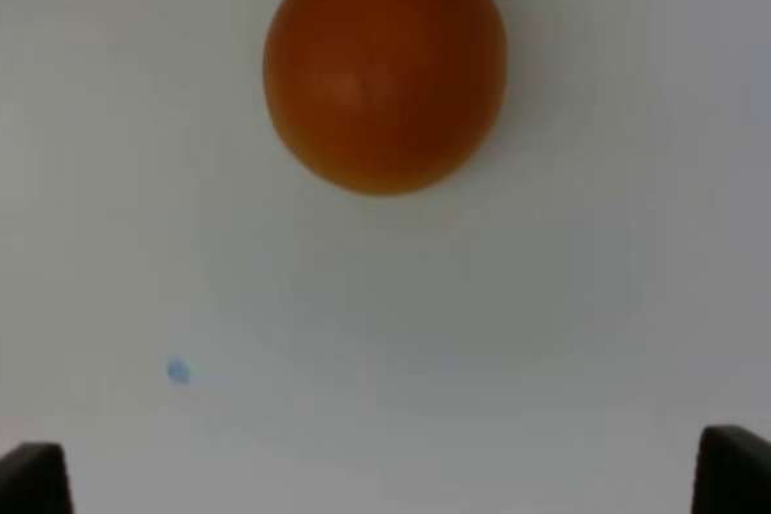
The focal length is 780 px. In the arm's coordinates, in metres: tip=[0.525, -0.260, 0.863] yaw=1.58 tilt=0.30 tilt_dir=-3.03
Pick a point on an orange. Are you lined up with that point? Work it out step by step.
Orange: at (384, 77)
Spot straight below the gripper: (380, 333)
Offset right in the picture ≈ 0.001 m
Offset up in the picture ≈ 0.072 m
Picture right, in the arm's axes = (cos(yaw), sin(yaw)) = (cos(1.58), sin(1.58)) = (-0.009, 1.000)
Picture up, in the arm's axes = (-sin(yaw), cos(yaw)) = (-1.000, -0.009)
Move = offset right × picture right + offset up × picture up = 0.001 × (-0.009, 1.000) + 0.072 × (-1.000, -0.009) = (-0.072, 0.000) m
New position = tip + move = (0.525, -0.260) + (-0.072, 0.000) = (0.453, -0.260) m
Distance to move = √((-0.072)² + 0.000²) = 0.072 m
Lined up (within 0.02 m)? 0.072 ≥ 0.02, so no
